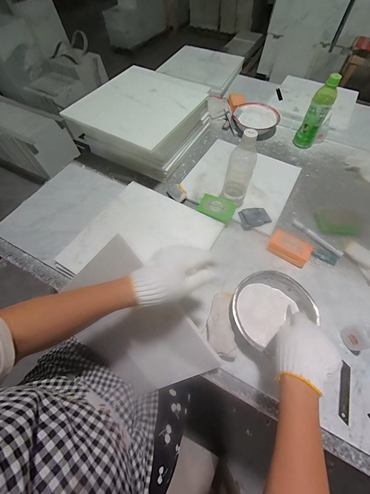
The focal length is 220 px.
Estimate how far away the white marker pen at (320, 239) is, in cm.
57.7
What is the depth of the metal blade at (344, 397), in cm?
40.7
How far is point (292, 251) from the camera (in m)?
0.525
